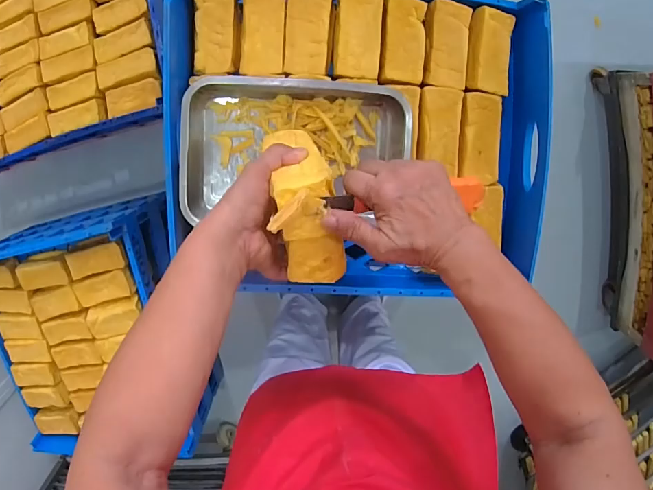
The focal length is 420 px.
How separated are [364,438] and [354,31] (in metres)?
0.547

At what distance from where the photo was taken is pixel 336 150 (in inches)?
22.74

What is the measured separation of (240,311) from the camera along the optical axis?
111.0 cm

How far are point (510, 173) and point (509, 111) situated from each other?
103mm

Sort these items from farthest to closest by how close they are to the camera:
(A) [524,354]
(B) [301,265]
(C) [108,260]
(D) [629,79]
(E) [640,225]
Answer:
1. (E) [640,225]
2. (D) [629,79]
3. (C) [108,260]
4. (B) [301,265]
5. (A) [524,354]

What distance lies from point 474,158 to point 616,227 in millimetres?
781

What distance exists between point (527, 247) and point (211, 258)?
1.611 ft

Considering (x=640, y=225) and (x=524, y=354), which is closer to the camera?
(x=524, y=354)

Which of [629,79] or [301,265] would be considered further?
[629,79]

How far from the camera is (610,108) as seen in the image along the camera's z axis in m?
0.929

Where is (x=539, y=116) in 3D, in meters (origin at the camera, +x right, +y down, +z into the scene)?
(0.323, -0.191, 0.551)

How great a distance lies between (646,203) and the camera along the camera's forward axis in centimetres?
90.4

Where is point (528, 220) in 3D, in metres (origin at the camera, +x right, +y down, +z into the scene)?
(0.318, -0.041, 0.605)

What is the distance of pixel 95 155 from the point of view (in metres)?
0.971

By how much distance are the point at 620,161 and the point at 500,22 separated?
0.703 metres

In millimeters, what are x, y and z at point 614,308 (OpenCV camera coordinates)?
(906, 178, 1075)

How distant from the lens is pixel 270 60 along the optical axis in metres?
0.552

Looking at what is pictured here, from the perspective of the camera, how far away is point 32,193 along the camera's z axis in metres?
0.966

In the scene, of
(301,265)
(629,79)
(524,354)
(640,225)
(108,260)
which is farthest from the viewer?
(640,225)

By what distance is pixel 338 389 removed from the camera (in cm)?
62.3

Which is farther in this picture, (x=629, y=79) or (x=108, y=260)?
(x=629, y=79)

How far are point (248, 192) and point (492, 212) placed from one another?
42.2cm

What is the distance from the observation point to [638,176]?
894 mm
